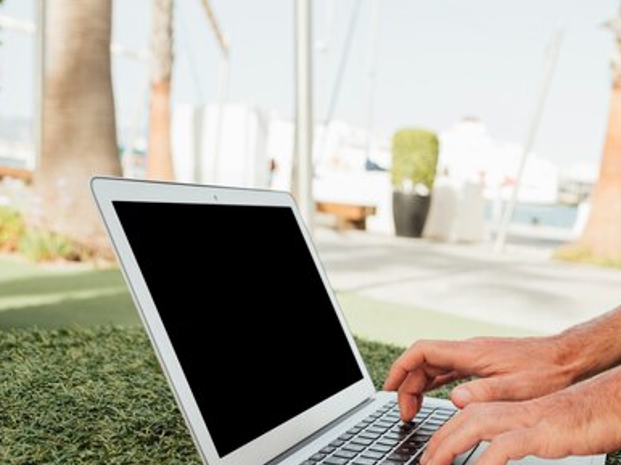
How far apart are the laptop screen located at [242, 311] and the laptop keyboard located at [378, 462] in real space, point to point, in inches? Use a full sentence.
The laptop screen located at [242, 311] and the laptop keyboard located at [378, 462] sit about 5.9 inches from each other.
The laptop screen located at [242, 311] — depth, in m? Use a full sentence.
Looking through the camera, the laptop screen located at [242, 311] is about 0.824 metres away.
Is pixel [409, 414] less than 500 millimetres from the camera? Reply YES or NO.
NO
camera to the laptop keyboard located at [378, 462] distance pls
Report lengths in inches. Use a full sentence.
From where the picture was taken, the laptop keyboard located at [378, 462] is about 30.8 inches away.
